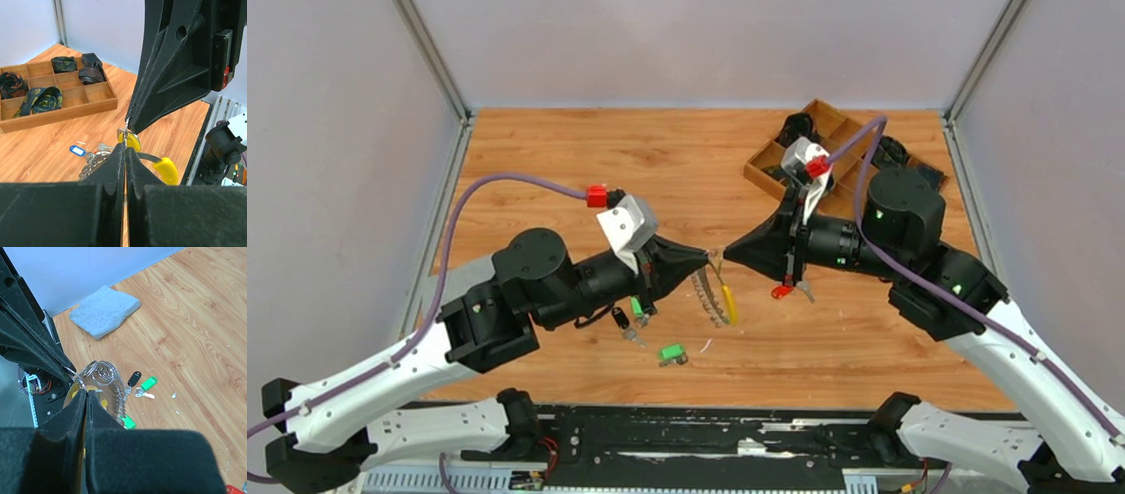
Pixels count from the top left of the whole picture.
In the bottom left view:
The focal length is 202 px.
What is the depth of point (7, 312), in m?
0.15
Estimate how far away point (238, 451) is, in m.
0.40
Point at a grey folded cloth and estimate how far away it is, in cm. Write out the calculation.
Location: (105, 310)
Edges: (83, 329), (122, 292)
Span in the image = sqrt((122 - 83)**2 + (329 - 292)**2) = 54 px
Physical span ~ 19.1 cm
Depth = focal length * physical span / span in the image = 202 * 19.1 / 54 = 71.4 cm
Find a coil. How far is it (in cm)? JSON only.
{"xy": [107, 376], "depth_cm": 19.0}
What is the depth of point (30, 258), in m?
0.65
